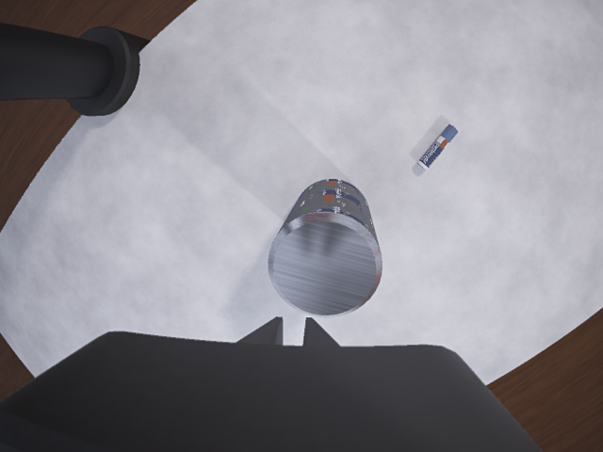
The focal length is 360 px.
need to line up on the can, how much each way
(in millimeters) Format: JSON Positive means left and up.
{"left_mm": -15, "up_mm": 29}

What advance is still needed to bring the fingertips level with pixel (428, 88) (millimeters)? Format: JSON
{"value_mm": 138}

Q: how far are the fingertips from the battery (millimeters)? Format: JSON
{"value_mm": 204}

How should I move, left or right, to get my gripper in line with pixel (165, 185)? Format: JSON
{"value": "left"}

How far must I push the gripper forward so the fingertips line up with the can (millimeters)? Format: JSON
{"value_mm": 46}

